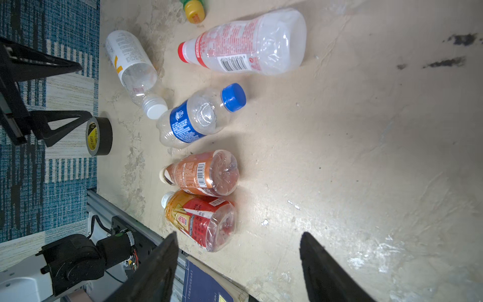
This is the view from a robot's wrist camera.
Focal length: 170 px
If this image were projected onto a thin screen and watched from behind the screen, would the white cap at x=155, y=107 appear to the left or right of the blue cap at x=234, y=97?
right

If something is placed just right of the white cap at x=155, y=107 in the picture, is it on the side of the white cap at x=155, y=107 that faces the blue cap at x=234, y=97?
yes

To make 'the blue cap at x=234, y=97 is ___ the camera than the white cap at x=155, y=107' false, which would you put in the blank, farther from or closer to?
farther from

